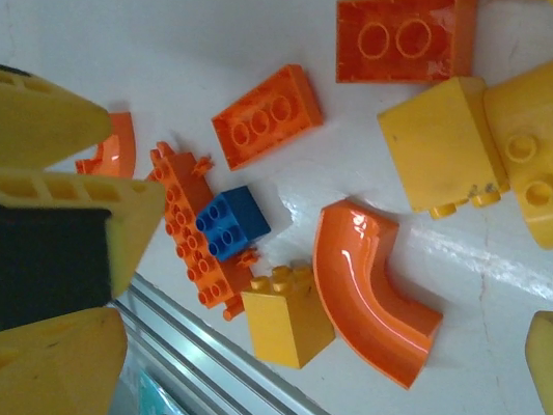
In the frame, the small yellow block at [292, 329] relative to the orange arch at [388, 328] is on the left.
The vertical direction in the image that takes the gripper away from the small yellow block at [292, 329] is up.
